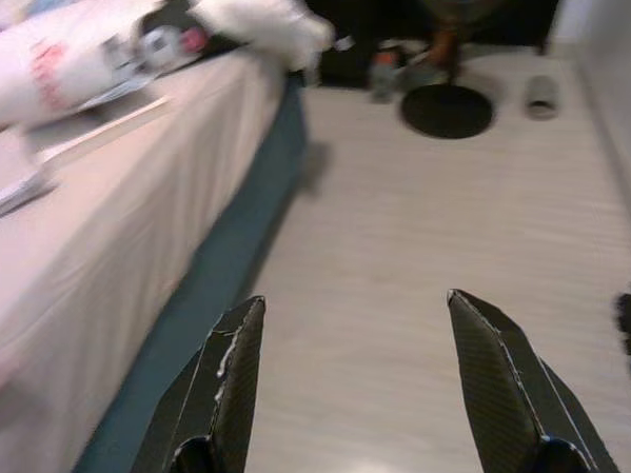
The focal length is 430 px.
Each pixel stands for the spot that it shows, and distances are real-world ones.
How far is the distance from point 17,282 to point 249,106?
47.3cm

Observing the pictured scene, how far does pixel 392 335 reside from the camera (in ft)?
2.83

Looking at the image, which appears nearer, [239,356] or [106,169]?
[239,356]

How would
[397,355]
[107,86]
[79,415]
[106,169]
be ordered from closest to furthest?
[79,415] → [106,169] → [107,86] → [397,355]

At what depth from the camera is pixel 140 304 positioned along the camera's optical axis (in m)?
0.54

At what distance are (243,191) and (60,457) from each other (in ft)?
1.60

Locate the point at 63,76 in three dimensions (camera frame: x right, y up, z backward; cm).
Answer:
(-37.9, 24.1, -65.6)

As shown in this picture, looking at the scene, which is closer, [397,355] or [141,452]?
[141,452]

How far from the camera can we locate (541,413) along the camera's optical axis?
6.9cm

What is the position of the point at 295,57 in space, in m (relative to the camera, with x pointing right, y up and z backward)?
(-0.039, 0.359, -0.863)

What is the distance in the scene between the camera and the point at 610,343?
0.82m

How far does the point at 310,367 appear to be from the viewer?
833mm

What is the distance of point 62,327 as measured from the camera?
1.419ft

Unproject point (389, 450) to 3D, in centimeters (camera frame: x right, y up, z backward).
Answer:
(12.8, -37.1, -74.2)

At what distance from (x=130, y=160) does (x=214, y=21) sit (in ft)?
1.02

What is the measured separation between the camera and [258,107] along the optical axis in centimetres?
80.4

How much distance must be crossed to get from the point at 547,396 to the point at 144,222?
1.755 ft

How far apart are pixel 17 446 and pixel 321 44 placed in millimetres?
823

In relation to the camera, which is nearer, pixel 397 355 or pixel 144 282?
pixel 144 282

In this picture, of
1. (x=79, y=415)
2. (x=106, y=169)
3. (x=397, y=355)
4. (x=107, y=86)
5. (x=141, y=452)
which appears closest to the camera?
(x=141, y=452)

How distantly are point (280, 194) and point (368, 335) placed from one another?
14.07 inches

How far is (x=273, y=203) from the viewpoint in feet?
3.03

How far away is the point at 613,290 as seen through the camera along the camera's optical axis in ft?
2.94
